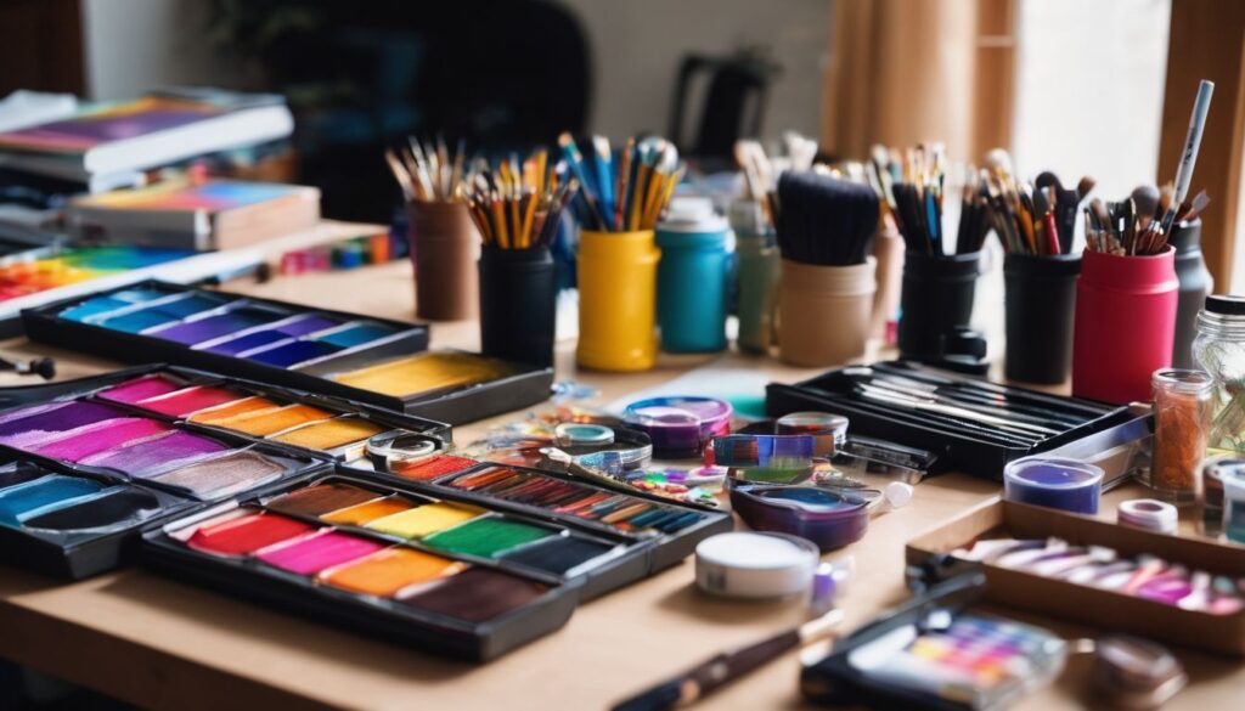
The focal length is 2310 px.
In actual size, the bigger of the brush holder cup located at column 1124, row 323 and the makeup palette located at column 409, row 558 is the makeup palette.
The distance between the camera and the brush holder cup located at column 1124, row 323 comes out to 1.27 metres.
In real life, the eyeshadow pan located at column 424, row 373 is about 0.10 metres long.
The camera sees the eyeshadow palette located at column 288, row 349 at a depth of 1.36 metres.
